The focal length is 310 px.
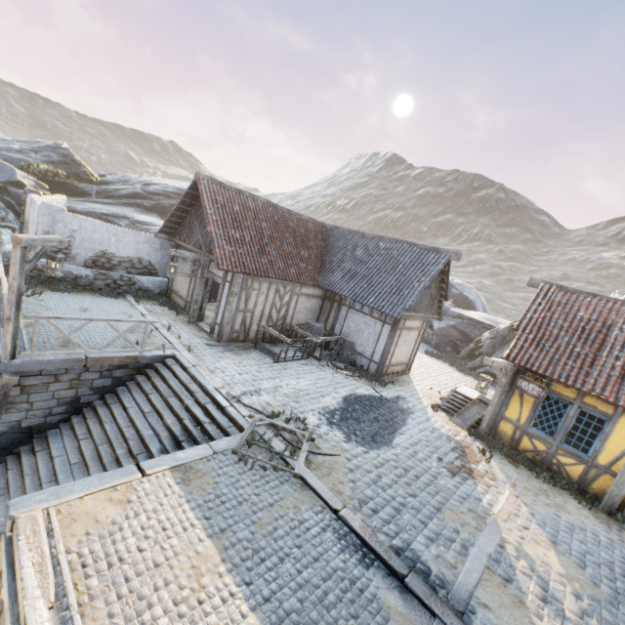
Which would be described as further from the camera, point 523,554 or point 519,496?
point 519,496

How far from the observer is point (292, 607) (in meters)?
4.20

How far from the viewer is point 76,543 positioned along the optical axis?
165 inches

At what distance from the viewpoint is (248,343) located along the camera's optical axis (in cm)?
1296

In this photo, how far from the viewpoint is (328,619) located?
165 inches

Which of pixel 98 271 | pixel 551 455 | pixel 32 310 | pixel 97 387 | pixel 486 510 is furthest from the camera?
pixel 98 271

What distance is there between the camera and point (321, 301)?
15547mm

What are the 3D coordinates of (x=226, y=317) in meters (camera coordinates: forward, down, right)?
(12.03, 0.21, -3.33)

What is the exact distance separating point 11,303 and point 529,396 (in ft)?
47.7

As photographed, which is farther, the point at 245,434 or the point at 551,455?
the point at 551,455

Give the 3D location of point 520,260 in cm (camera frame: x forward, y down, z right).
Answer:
(7750, -1296, 5171)

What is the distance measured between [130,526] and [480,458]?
9.34m

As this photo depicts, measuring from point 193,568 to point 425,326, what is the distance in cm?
1322

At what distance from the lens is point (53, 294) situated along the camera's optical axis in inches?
479

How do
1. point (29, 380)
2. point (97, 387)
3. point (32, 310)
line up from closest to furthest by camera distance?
point (29, 380) → point (97, 387) → point (32, 310)

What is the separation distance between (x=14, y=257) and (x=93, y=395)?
425cm

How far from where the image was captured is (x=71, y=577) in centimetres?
382

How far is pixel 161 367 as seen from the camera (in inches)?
390

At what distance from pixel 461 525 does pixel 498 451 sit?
472 cm

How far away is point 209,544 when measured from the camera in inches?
185

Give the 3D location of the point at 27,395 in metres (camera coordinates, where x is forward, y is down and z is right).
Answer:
(7.96, 2.10, -7.25)

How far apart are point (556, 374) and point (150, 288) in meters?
16.6

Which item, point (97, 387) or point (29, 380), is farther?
point (97, 387)
